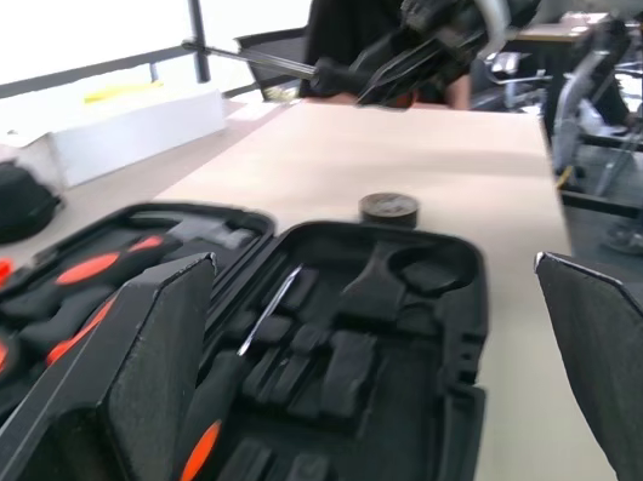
Taking 110 millimetres as the threshold, is the spot at pixel [437, 354] beyond it from the camera? Yes or no?
yes
Which is more close to camera, the spot at pixel [494, 51] or the spot at pixel [297, 362]?
spot at pixel [297, 362]
Which object, the spot at pixel [498, 470] or the spot at pixel [410, 5], has more distance to the camera?
spot at pixel [410, 5]
how far the spot at pixel [135, 255] from the spot at pixel [498, 470]
Use millimeters.
251
how far the spot at pixel [163, 256] from the spot at pixel [297, 362]
Use millimeters.
143
How far is the spot at pixel [135, 255] from where the picture was taken? Use millimeters.
323
Let me know the depth of the spot at pixel [163, 256]. Use millimeters.
328
Estimate the distance that separates the spot at pixel [494, 51] and the spot at pixel [437, 354]. Use millimeters.
221
